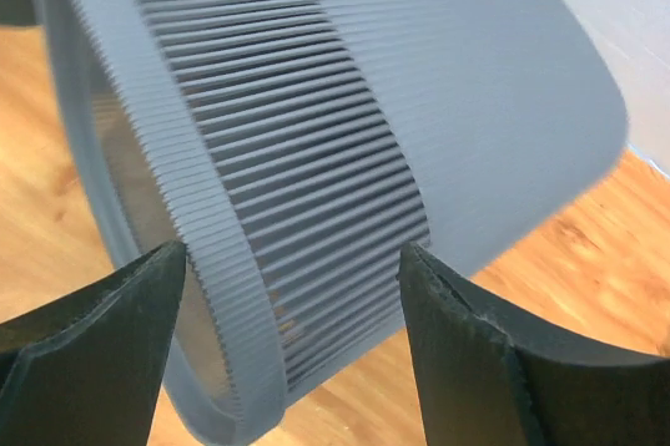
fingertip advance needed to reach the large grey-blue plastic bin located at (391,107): 7.5 cm.
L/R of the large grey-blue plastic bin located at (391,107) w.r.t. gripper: Right.
